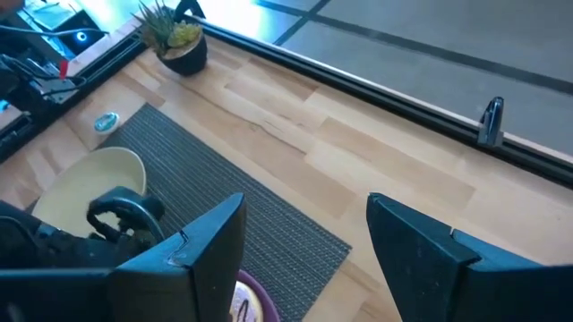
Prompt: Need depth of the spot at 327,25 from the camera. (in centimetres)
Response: 199.8

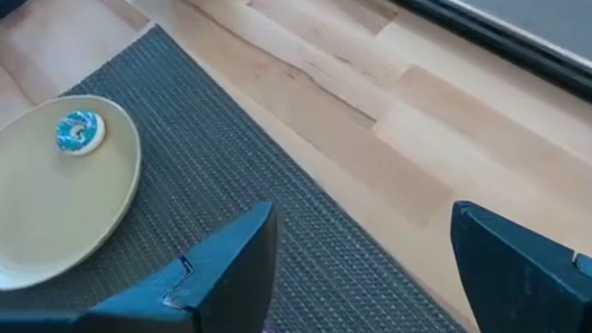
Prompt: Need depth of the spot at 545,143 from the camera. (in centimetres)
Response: 34.3

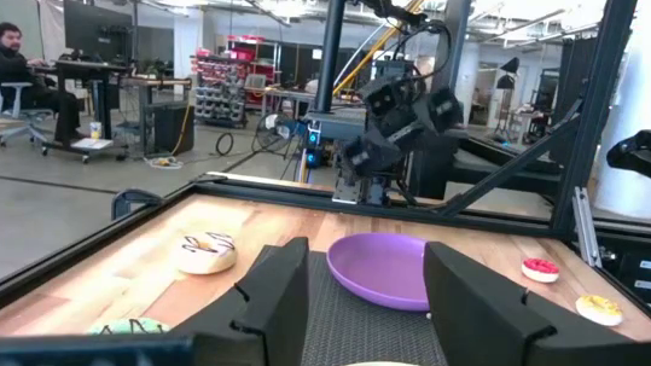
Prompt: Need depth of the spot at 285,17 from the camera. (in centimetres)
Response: 392.6

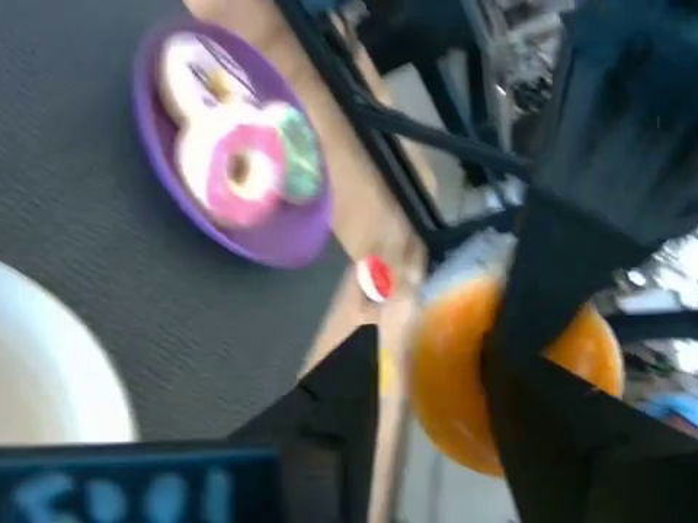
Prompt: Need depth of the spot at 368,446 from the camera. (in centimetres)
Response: 7.6

